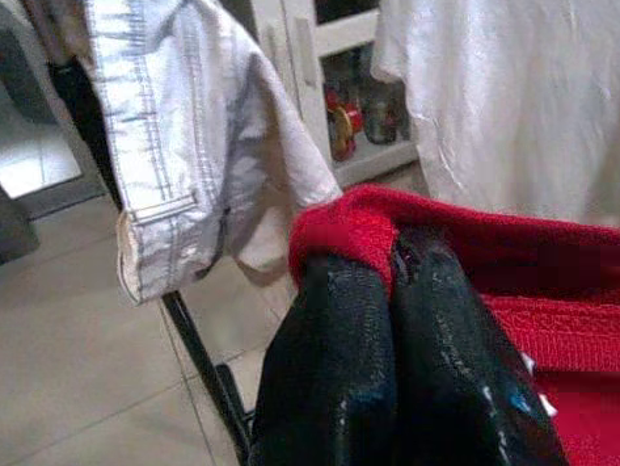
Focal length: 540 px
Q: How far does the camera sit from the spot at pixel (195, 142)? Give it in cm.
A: Somewhere near 41.2 centimetres.
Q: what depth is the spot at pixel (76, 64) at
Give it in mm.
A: The camera is 432 millimetres from the spot at pixel (76, 64).
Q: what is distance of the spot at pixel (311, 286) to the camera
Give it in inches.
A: 2.9 inches, roughly.
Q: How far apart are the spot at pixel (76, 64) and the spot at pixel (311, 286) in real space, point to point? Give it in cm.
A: Just about 43.0 centimetres.
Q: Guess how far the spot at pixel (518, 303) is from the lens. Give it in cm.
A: 9.9 centimetres or so.
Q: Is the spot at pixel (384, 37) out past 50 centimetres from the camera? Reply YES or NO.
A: YES
